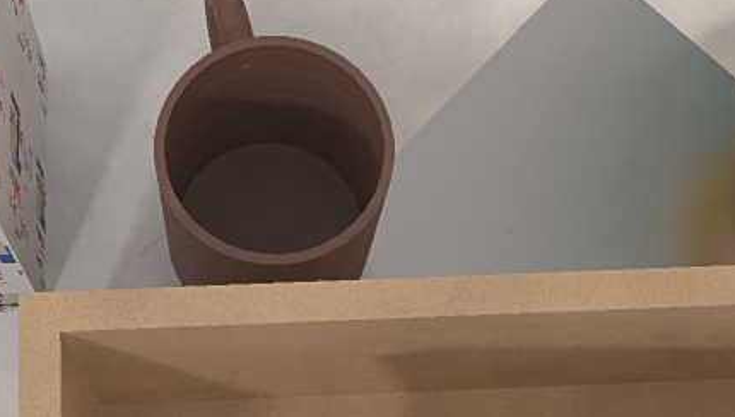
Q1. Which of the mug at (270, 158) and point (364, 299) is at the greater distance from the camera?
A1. mug at (270, 158)

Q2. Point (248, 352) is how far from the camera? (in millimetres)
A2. 460

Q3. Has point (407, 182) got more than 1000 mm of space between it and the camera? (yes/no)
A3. No.

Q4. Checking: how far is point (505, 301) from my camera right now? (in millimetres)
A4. 430

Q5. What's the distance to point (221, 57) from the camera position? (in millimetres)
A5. 472

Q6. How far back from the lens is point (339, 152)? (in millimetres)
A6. 541

